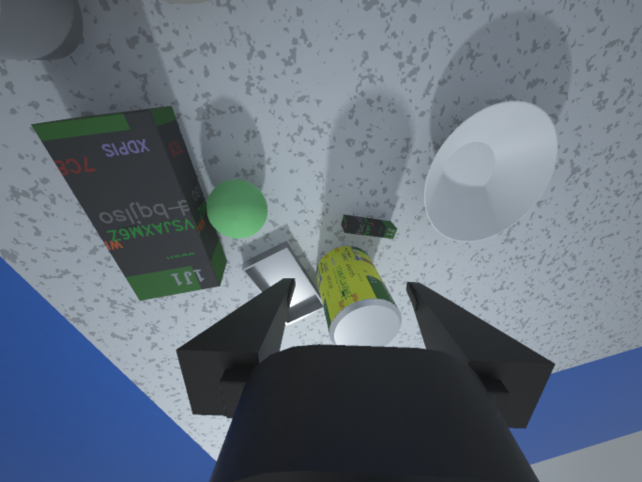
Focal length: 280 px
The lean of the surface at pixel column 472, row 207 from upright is 46°.
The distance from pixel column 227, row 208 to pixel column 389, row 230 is 175 mm.
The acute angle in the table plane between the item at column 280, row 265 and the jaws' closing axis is 64°.
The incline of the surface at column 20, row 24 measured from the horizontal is 89°.
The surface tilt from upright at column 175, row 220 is 90°.
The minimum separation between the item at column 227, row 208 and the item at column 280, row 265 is 40 mm.
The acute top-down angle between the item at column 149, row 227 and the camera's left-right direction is 83°.
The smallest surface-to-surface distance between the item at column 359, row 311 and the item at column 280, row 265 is 7 mm.
